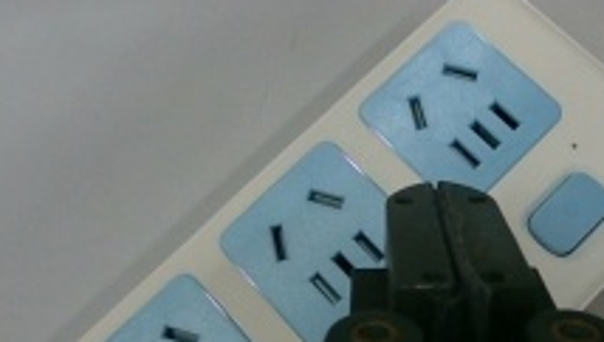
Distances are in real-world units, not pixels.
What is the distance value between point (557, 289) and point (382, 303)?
0.195 ft

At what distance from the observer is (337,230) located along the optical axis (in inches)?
5.28

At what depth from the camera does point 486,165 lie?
0.132 metres

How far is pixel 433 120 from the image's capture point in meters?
0.137

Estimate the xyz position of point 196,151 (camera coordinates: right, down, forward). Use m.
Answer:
(-0.029, -0.005, 0.179)

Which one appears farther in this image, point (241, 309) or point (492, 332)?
point (241, 309)

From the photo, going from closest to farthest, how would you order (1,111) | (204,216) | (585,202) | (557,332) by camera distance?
(557,332)
(585,202)
(204,216)
(1,111)

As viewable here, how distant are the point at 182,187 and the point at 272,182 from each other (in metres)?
0.044

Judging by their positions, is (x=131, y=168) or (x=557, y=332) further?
(x=131, y=168)

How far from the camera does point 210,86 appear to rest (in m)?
0.184

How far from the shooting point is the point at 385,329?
0.067 metres

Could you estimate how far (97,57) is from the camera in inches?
7.61

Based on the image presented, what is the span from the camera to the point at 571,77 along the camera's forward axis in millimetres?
134

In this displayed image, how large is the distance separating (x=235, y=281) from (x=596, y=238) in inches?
3.08

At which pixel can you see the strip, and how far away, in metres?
(354, 247), 0.132 metres

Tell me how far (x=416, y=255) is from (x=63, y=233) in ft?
0.427

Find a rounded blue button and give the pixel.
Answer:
(568, 210)

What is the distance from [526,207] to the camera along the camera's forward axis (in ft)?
0.418

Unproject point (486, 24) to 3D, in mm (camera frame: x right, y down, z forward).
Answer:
(44, -35, 142)
